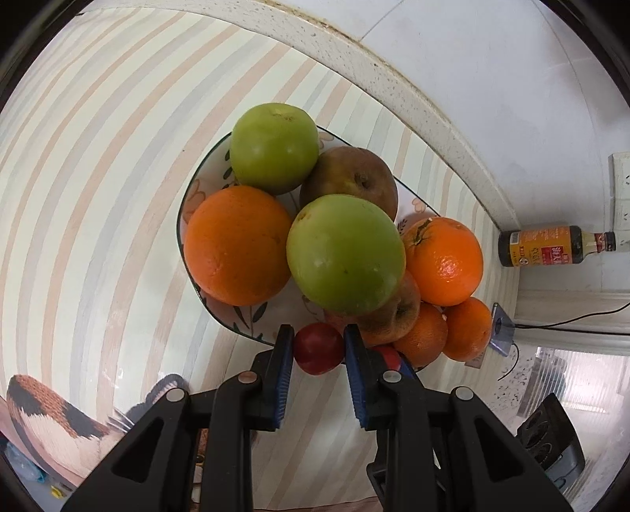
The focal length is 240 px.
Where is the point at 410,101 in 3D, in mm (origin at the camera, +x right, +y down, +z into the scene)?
(105, -186, 210)

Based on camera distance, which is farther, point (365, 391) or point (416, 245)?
point (416, 245)

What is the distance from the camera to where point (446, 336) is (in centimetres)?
17.2

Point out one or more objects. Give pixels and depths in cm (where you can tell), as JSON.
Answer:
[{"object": "blue card", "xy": [500, 328], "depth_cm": 34.1}, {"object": "floral plate", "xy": [189, 204], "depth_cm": 12.3}, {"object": "small red fruit", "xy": [317, 348], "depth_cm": 10.8}, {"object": "dark sauce bottle", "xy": [551, 249]}]

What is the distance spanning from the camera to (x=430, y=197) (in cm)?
25.5

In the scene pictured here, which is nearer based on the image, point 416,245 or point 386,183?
point 386,183

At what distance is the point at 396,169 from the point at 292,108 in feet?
0.51

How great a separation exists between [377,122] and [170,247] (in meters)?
0.23

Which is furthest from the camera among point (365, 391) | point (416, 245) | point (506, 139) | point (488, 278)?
point (488, 278)

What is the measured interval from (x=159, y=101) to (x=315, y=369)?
8.78 inches

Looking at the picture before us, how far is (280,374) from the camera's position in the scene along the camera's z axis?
77mm

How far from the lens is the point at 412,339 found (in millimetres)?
163

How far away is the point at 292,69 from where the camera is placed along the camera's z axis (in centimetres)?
18.0

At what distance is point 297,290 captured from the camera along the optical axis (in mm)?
172

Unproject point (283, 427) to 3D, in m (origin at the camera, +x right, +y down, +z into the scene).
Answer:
(-0.028, 0.136, 0.171)

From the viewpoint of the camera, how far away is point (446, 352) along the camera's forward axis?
0.627 ft

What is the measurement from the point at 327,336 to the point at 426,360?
4.39 inches

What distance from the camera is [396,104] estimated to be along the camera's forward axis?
0.22 meters
